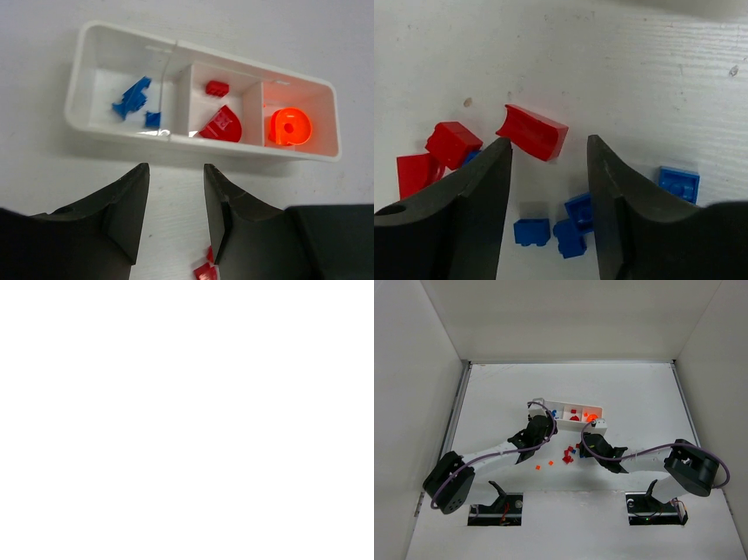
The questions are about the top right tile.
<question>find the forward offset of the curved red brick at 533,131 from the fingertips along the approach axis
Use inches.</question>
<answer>0.4 in forward.</answer>
